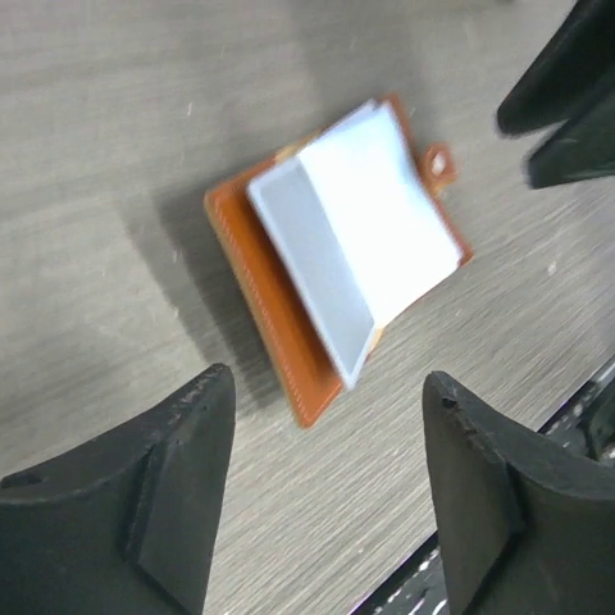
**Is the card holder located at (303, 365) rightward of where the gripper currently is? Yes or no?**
no

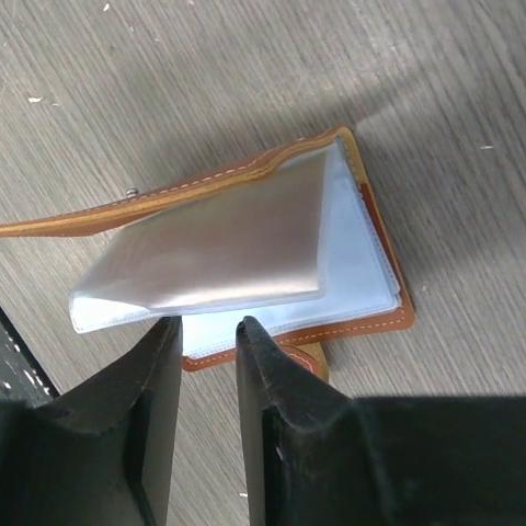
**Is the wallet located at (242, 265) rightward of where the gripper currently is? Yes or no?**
yes

